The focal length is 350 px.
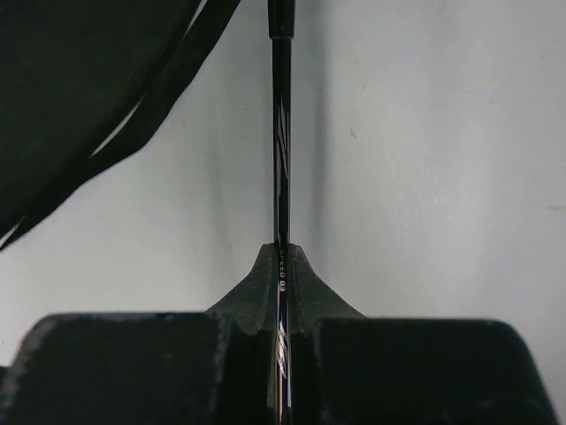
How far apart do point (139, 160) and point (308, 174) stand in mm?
131

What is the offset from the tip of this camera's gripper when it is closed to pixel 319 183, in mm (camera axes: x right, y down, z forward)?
(28, -35, 88)

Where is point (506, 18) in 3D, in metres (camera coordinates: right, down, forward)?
(0.130, -0.110, 0.193)

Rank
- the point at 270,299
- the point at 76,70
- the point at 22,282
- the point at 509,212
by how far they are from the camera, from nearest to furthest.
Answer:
the point at 270,299, the point at 509,212, the point at 76,70, the point at 22,282

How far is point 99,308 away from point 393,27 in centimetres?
32.4

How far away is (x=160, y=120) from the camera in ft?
0.821

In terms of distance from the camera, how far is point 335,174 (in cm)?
23.4

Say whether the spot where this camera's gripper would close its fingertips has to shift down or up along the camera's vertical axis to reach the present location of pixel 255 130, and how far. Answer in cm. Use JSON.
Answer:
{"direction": "up", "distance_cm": 7.2}

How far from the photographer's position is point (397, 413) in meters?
0.027

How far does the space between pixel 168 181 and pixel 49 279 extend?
16.3 cm

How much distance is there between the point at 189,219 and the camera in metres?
0.266

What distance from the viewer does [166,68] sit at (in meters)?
0.235

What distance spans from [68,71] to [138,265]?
0.506ft

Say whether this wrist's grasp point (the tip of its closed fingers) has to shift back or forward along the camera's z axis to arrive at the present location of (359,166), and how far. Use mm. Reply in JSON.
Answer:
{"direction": "forward", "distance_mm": 80}

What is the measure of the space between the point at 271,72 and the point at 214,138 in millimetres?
60

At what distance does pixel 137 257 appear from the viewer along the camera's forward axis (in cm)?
28.6

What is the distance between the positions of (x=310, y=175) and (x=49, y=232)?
0.782 ft

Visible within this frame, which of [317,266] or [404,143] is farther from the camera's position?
[317,266]

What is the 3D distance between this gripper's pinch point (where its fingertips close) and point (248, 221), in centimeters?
10.9

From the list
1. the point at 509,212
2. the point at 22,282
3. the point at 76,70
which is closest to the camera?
the point at 509,212

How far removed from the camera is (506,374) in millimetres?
29

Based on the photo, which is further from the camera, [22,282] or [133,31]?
[22,282]

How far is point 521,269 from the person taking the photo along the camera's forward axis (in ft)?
0.721

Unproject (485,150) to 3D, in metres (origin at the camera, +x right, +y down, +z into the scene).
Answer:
(0.128, -0.037, 0.210)

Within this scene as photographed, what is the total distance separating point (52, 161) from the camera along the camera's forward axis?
0.875 ft

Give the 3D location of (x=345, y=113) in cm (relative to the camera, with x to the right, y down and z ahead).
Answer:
(4.2, -6.3, 22.4)

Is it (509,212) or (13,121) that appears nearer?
(509,212)
